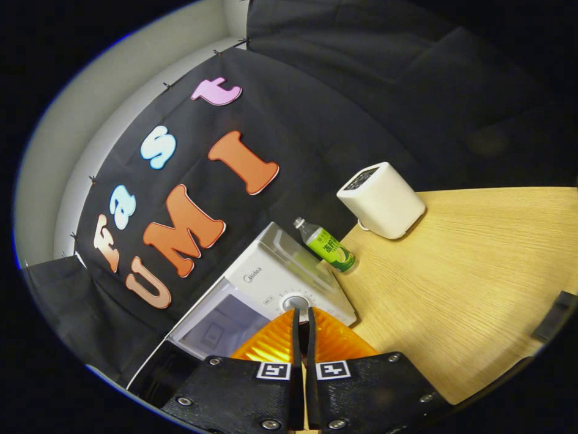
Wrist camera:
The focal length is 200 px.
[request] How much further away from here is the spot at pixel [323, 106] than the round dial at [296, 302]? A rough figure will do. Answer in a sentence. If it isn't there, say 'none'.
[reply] The depth of the spot at pixel [323, 106] exceeds that of the round dial at [296, 302] by 43 centimetres.
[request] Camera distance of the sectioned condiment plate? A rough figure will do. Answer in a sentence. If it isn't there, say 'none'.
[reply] none
